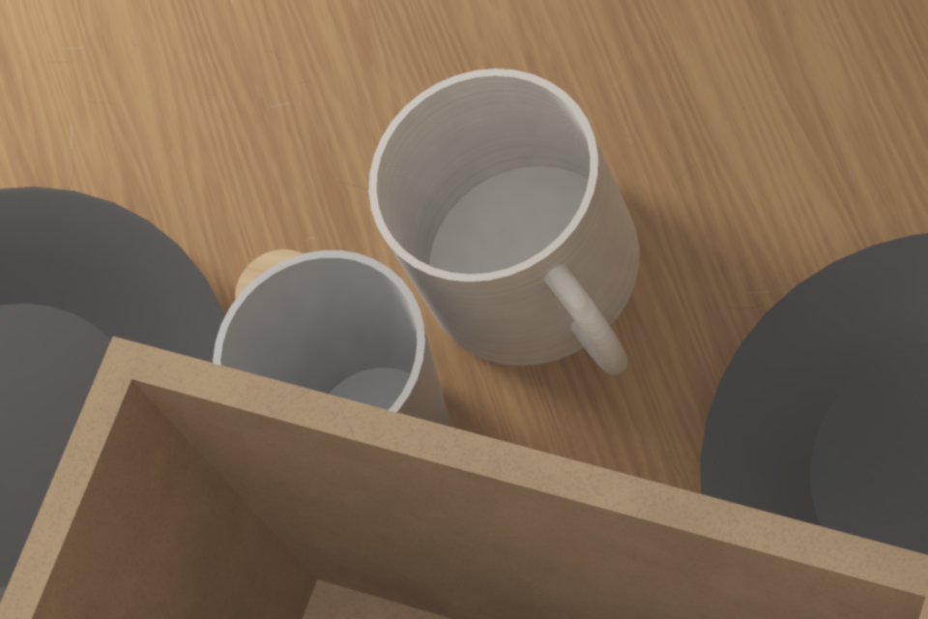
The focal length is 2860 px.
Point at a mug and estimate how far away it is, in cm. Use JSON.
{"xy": [498, 209], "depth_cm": 119.2}
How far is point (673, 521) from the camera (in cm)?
88.7
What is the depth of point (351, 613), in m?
1.137
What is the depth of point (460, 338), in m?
1.159
